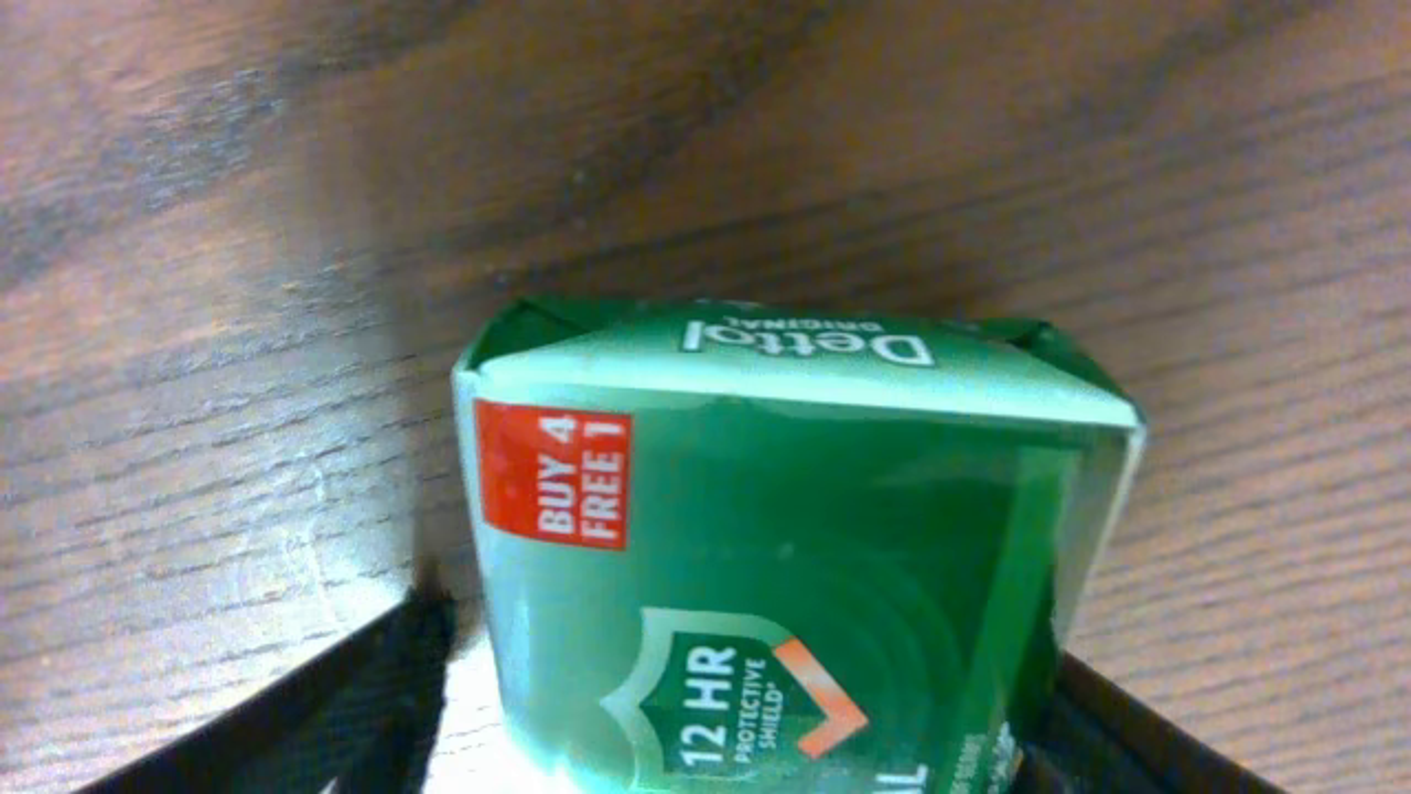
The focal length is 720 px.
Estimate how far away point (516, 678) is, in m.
0.07
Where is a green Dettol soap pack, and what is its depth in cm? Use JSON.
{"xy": [796, 495], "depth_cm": 5.5}
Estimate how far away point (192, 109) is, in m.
0.07
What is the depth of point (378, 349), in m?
0.08
